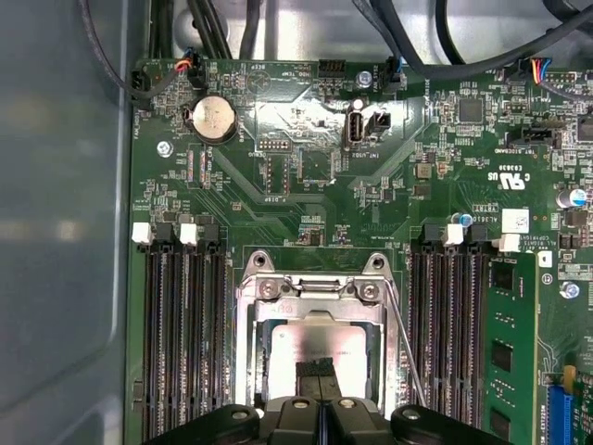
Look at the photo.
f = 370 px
Give the depth of the motherboard @ (306,204) relative to the camera.
1. 122 mm
2. 175 mm
2.
Say how far the motherboard @ (306,204) is from the lever @ (404,337).
1. 74 mm
2. 52 mm
1.
Of the cpu cover @ (321,306) and the spot at (52,184), which sits deeper in the scene?
1. the spot at (52,184)
2. the cpu cover @ (321,306)
2.
